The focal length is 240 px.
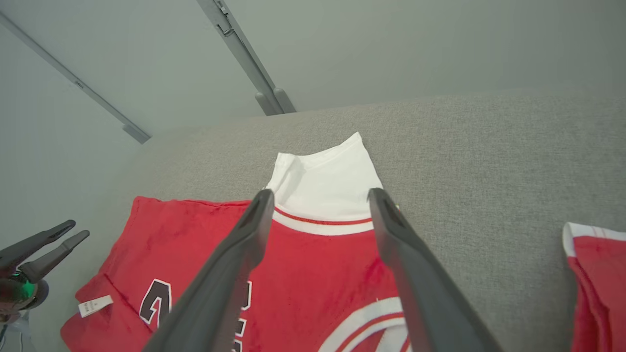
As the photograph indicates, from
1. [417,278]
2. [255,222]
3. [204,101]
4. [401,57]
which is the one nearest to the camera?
[417,278]

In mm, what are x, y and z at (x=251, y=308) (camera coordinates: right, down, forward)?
(-55, 119, 211)

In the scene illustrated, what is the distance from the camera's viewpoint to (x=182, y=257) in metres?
0.28

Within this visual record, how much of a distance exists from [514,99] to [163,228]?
454 millimetres

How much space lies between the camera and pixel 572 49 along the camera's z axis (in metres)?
0.40

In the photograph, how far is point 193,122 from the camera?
0.99 metres

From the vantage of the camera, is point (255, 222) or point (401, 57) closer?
point (255, 222)

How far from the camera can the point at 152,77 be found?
786 millimetres

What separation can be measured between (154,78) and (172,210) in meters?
0.68

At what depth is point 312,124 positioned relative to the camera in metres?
0.36

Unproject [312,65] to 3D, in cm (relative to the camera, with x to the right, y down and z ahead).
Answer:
(-0.3, -28.0, 61.2)

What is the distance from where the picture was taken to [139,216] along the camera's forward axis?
368mm

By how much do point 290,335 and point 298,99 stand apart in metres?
0.66

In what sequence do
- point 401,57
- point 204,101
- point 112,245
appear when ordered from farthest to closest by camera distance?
point 204,101
point 401,57
point 112,245

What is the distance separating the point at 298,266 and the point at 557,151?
0.25 meters

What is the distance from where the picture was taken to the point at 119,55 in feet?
2.40

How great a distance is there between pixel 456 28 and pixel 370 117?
0.30 meters

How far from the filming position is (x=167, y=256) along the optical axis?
0.29 metres

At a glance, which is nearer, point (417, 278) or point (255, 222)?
point (417, 278)

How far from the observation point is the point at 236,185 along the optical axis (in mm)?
337

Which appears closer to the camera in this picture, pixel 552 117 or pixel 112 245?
pixel 552 117

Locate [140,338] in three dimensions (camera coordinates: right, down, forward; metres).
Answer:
(-0.179, 0.169, 0.238)

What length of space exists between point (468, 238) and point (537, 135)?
12.5cm
